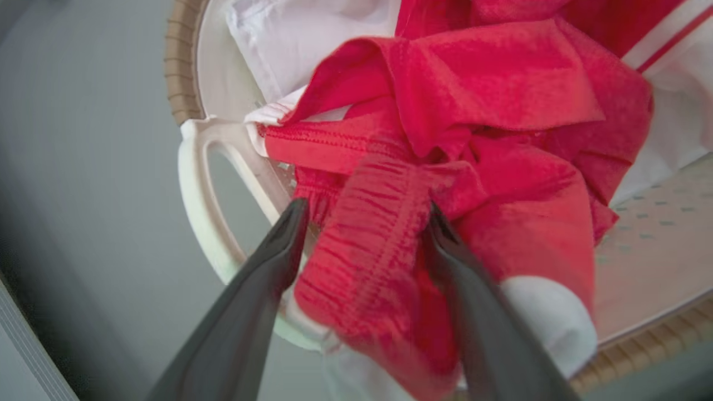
The spot at x=274, y=58 is at a depth of 141 mm.
Seen from the camera, the spot at x=157, y=358 lies at a depth of 342 mm.
The segment joining the spot at x=140, y=176 and the spot at x=274, y=58 has a length of 277 mm.
Measured from the camera, the spot at x=150, y=244 is 321 mm away.
Ranking the spot at x=611, y=259 and the spot at x=140, y=176 by depth, the farther comes out as the spot at x=140, y=176.
The spot at x=83, y=48 has a depth from the camera of 304 mm.
The camera is separated from the spot at x=186, y=299 by 321 mm.
distance from the spot at x=150, y=244 to the spot at x=157, y=358 is roughly 159 mm
